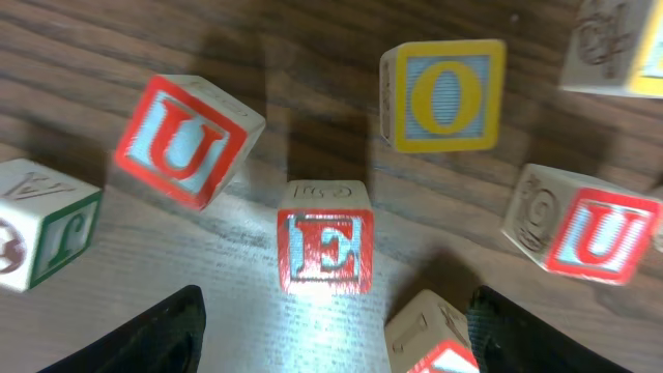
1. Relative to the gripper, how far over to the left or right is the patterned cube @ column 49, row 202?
4 in to the left
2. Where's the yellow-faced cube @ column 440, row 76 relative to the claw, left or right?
right
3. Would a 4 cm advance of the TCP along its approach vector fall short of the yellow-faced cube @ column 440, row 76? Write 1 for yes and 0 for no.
0
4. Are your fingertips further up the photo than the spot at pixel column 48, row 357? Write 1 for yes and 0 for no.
1
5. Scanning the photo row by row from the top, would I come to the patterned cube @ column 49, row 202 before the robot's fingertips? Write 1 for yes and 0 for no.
1
